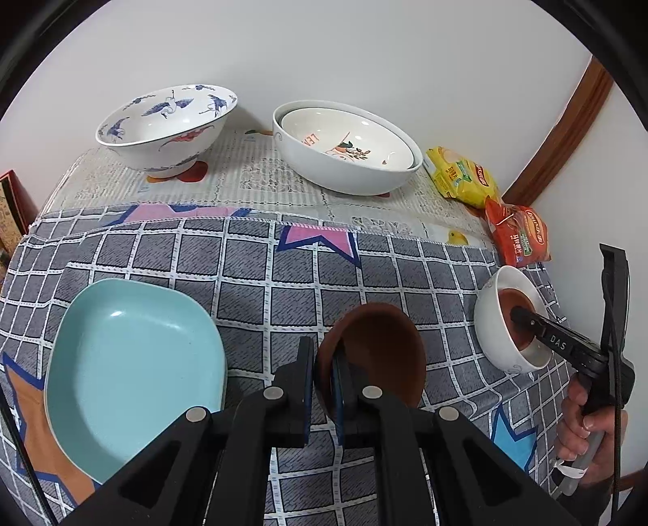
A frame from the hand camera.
| true distance the blue plate at pixel (133,368) to the surface at (335,155) | 0.334 metres |
| farther target (the blue plate at pixel (133,368), the crane bowl at pixel (166,126)) | The crane bowl |
| the table at pixel (259,259) z distance from camera | 0.210 metres |
| nearer of the surface at (252,302) and the surface at (335,155) | The surface at (252,302) |
| z offset the surface at (415,281) from the surface at (184,232) | 0.054 metres |
| the surface at (418,388) vs the surface at (510,397) closest | The surface at (418,388) |
| the crane bowl at pixel (166,126) / the table at pixel (259,259) distance | 0.269 metres |
